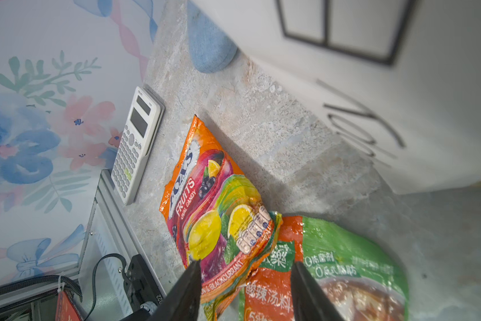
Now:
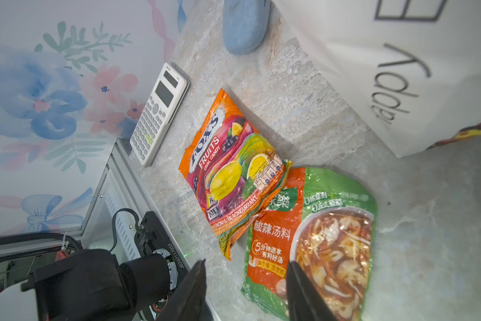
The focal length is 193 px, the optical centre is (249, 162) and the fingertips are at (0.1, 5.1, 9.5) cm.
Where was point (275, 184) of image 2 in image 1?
[264, 245]
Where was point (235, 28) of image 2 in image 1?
[200, 42]
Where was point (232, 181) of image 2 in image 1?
[212, 238]
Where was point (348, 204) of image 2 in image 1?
[364, 274]
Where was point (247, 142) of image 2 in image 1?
[226, 187]
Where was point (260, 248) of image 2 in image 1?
[254, 320]
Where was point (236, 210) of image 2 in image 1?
[219, 277]
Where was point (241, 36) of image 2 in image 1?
[208, 51]
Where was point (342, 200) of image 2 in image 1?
[356, 268]
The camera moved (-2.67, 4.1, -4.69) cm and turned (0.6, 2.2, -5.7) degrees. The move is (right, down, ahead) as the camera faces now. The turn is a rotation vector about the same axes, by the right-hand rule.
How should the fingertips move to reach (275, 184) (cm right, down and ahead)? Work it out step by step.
In image 1: (264, 245)
Lens distortion: small
With the camera's turn undone = (264, 245) rotated by (-0.6, -2.2, 5.7) degrees = (248, 248)
Disparity in y = 248 - 184 = 64 px
Pixels from centre = 248 - 162 = 86 px
Depth = (focal length · move down - pixels from centre · move ahead) / disparity = (193 · 4.1 - 86 · (-4.69)) / 64 = (791.3 - (-403.34)) / 64 = 1194.64 / 64 = 18.7 cm
Right of the camera ≈ 2.6 cm
Down from the camera ≈ 2.0 cm
From the fingertips = (right, down, depth) - fingertips = (2.6, 2.0, 18.7) - (0.1, 5.1, 9.5) = (2.5, -3.1, 9.2) cm
Between the fingers? no
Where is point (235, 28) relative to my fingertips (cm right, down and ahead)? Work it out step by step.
In image 1: (200, 42)
Lens distortion: small
With the camera's turn undone = (200, 42) rotated by (-0.6, -2.2, 5.7) degrees = (205, 39)
Disparity in x = 205 - 235 = -30 px
Pixels from centre = 205 - 249 = -44 px
Depth = (focal length · move right - pixels from centre · move ahead) / disparity = (193 · (-2.67) - (-44) · (-4.69)) / (-30) = (-515.31 - 206.36) / (-30) = -721.67 / (-30) = 24.1 cm
Right of the camera ≈ -1.7 cm
Down from the camera ≈ -15.7 cm
From the fingertips = (right, down, depth) - fingertips = (-1.7, -15.7, 24.1) - (0.1, 5.1, 9.5) = (-1.8, -20.8, 14.6) cm
Between the fingers? no
